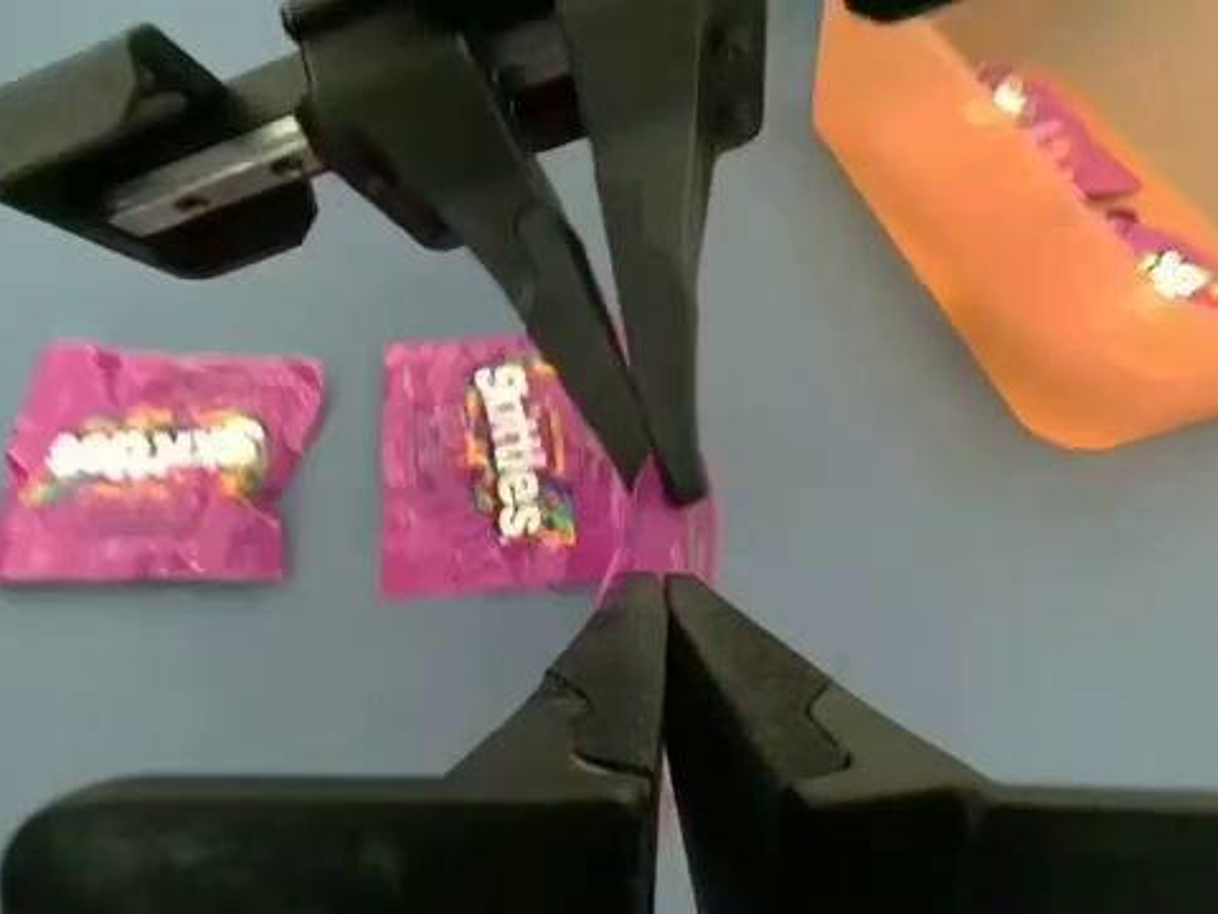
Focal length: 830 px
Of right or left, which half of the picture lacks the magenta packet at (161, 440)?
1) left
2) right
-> 2
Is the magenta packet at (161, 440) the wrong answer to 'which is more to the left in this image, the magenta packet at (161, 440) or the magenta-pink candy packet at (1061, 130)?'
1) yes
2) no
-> 2
